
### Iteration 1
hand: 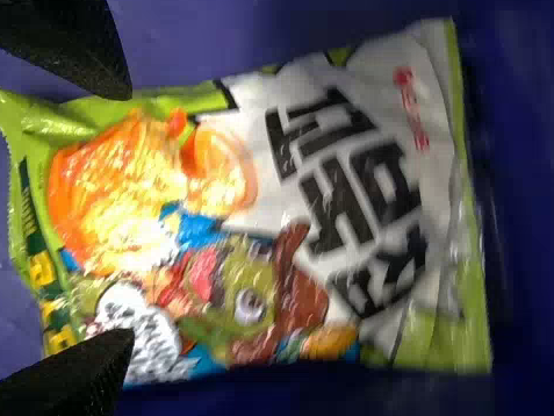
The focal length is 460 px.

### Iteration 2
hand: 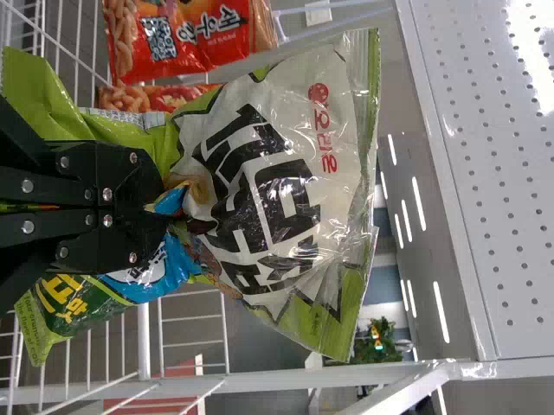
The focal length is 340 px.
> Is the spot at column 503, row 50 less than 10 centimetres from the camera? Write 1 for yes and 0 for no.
0
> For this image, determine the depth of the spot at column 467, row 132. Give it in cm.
About 35.0 centimetres.
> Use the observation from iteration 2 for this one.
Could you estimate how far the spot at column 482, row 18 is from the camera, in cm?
About 37.3 centimetres.
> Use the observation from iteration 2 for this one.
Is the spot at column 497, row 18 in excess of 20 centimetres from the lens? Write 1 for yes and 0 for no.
1
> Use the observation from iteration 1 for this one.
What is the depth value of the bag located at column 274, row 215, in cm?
About 20.1 centimetres.
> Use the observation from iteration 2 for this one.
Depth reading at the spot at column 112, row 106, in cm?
About 35.6 centimetres.
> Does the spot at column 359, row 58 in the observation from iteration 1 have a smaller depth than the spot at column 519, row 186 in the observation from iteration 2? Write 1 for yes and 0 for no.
1
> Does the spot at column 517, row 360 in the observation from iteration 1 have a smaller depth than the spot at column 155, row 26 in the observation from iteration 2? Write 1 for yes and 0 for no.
1
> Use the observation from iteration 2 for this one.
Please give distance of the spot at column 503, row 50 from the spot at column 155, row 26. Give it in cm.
About 39.2 centimetres.
